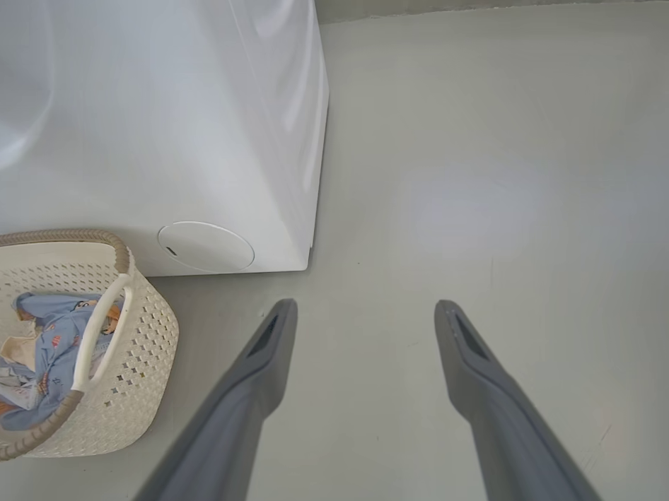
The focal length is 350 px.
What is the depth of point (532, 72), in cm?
64.1
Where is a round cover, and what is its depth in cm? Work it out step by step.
Pixel: (206, 246)
Edges: (159, 233), (252, 260)
Span in pixels = sqrt((252 - 159)**2 + (260 - 233)**2) = 97 px
Physical span ~ 10.2 cm
Depth = focal length * physical span / span in pixels = 350 * 10.2 / 97 = 36.8 cm
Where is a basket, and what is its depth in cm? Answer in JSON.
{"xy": [136, 332], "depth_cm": 33.1}
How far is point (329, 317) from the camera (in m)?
0.42
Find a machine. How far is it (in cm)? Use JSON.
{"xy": [149, 128], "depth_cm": 25.7}
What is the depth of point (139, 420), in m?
0.35
